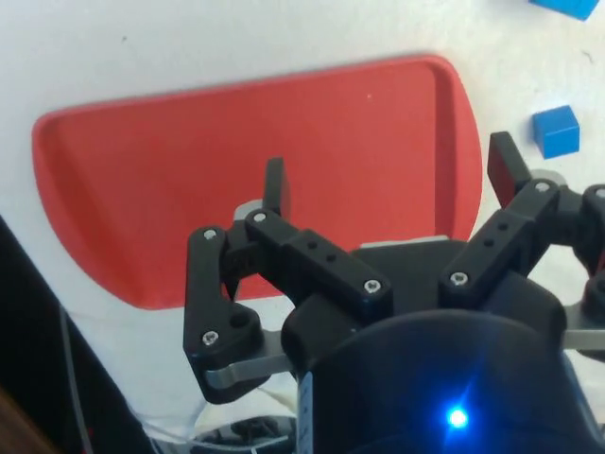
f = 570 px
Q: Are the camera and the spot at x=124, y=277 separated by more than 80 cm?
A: no
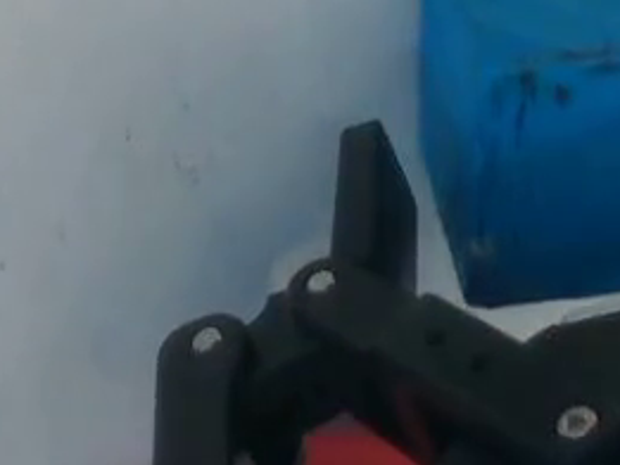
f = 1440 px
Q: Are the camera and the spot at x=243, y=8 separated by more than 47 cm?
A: no
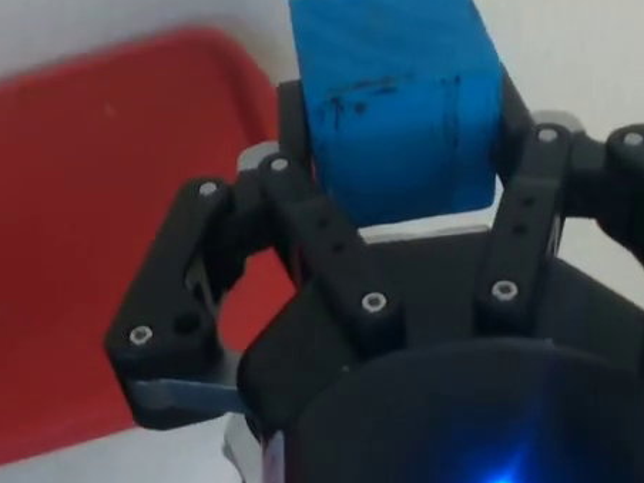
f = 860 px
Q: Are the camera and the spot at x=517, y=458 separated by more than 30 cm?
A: no
